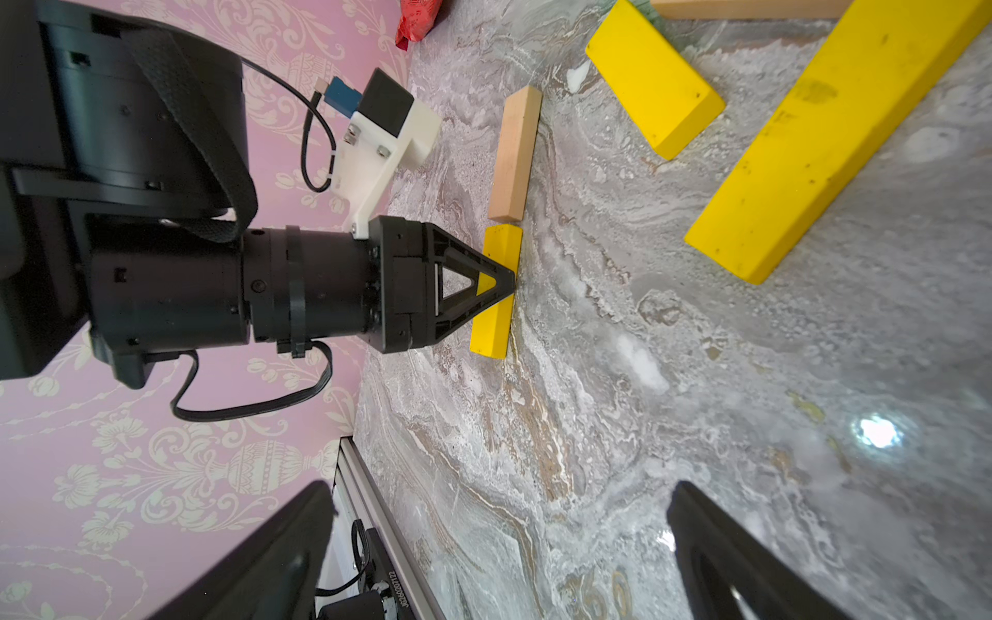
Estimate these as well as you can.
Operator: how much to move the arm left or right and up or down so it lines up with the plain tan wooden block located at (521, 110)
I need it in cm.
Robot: Right 2 cm, then up 9 cm.
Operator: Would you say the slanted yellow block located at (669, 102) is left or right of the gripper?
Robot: Right.
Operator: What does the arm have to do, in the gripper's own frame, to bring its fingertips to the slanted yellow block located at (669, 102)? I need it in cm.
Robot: Right 8 cm, then up 9 cm, then forward 12 cm.
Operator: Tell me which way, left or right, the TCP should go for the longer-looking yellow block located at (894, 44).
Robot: Right.
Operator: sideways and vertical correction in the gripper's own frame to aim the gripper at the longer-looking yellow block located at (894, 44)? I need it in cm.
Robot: Right 12 cm, then up 11 cm.
